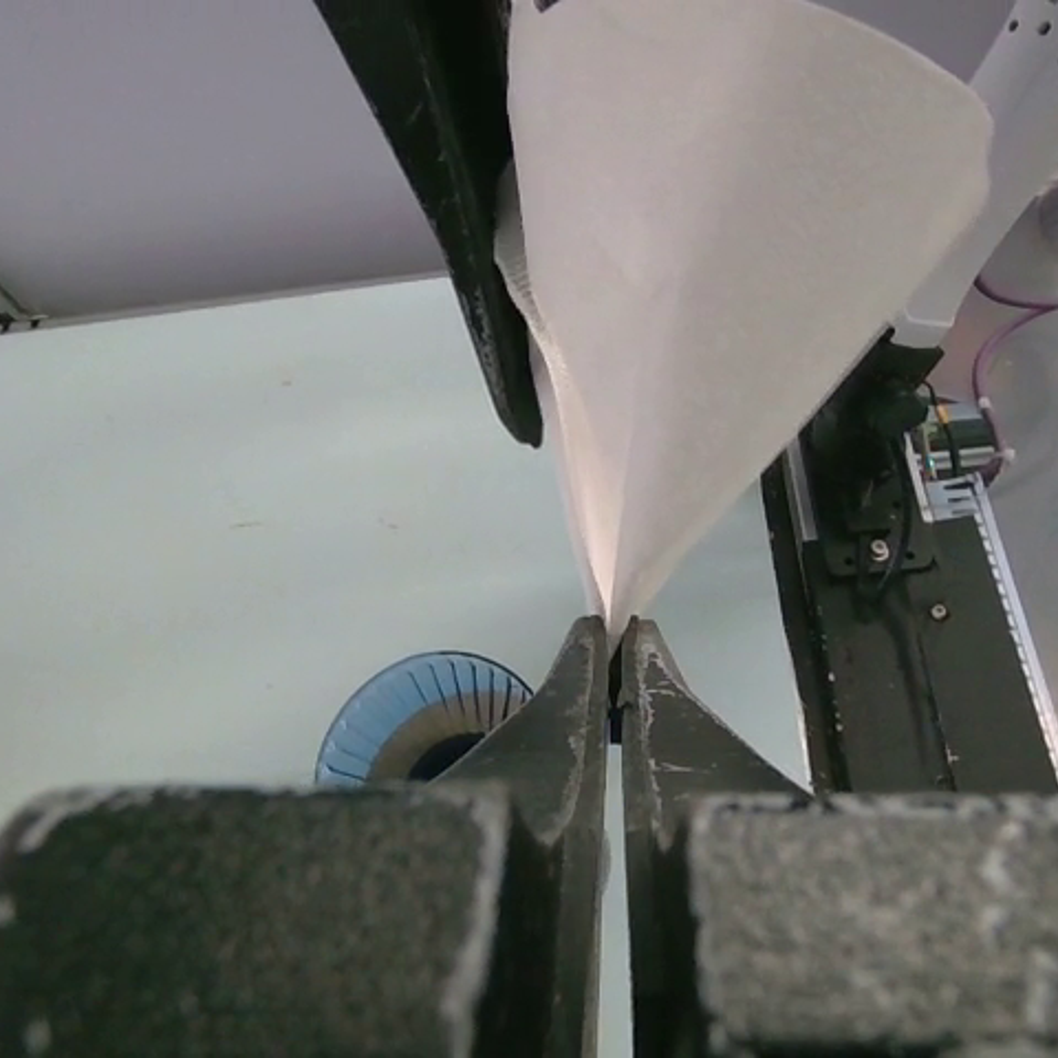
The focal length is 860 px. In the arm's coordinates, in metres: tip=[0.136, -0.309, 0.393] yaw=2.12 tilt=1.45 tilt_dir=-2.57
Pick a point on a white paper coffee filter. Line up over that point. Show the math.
White paper coffee filter: at (750, 170)
Going straight down, the gripper lands at: (618, 637)
Error right in the picture ≈ 0.027 m
Error up in the picture ≈ 0.055 m
Picture right, in the arm's axes = (cos(yaw), sin(yaw)) = (cos(2.12), sin(2.12)) = (-0.522, 0.853)
Picture up, in the arm's axes = (-sin(yaw), cos(yaw)) = (-0.853, -0.522)
Move = error right × picture right + error up × picture up = 0.027 × (-0.522, 0.853) + 0.055 × (-0.853, -0.522) = (-0.061, -0.006) m
Goal = tip + move = (0.136, -0.309) + (-0.061, -0.006) = (0.075, -0.315) m
Distance to move = √((-0.061)² + (-0.006)²) = 0.061 m
Lined up already (within 0.02 m)? 0.061 ≥ 0.02, so no
